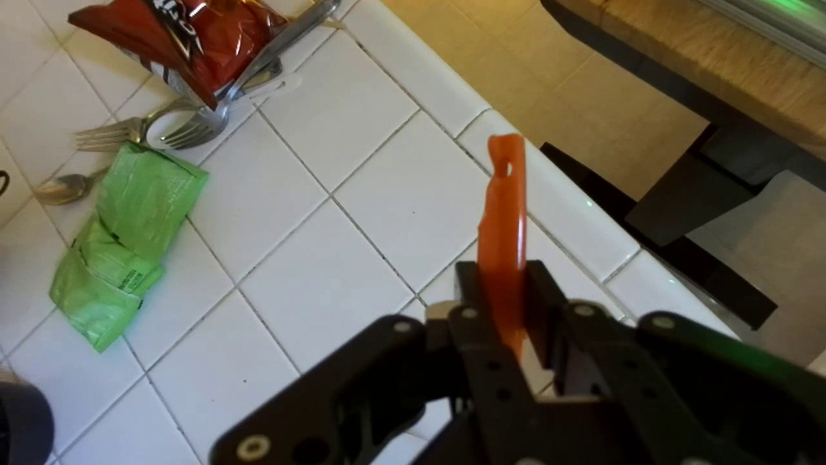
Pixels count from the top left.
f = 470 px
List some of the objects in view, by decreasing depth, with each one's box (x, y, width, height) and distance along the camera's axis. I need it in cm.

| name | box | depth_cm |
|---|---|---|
| silver fork | [76, 98, 123, 54] | 46.2 |
| silver spoon | [34, 167, 75, 38] | 45.7 |
| silver fork | [161, 0, 180, 150] | 42.7 |
| green packet | [96, 143, 112, 120] | 42.1 |
| green packet | [73, 213, 91, 84] | 41.6 |
| green packet | [50, 247, 91, 106] | 41.1 |
| red snack bag | [68, 0, 219, 108] | 39.7 |

